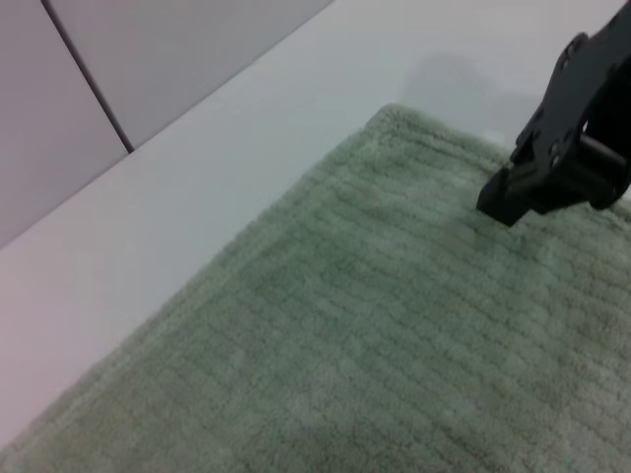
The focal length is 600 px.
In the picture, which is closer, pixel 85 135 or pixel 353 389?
pixel 353 389

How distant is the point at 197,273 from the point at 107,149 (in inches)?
4.46

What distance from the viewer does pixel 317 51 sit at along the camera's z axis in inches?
15.85

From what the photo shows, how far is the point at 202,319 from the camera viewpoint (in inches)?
11.27

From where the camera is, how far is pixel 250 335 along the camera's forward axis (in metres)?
0.276

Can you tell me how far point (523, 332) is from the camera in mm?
254

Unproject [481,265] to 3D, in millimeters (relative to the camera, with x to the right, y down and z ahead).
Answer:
(79, 12, 277)

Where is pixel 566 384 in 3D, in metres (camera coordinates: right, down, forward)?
(0.101, 0.057, 0.238)

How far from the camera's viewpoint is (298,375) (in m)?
0.260

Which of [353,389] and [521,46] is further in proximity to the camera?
[521,46]

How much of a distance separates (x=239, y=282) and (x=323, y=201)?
6.3 cm

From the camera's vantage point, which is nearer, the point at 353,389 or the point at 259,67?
the point at 353,389

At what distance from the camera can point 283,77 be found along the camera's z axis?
15.49 inches

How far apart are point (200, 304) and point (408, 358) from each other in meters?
0.103

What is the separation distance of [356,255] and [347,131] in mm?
91

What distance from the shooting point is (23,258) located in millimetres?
336

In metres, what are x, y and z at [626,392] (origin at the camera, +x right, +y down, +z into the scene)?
(0.122, 0.059, 0.233)

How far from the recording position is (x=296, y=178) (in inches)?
13.14

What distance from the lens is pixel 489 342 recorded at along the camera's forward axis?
254 millimetres

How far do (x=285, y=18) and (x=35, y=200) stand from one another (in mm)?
201

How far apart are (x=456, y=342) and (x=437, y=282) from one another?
1.22 inches
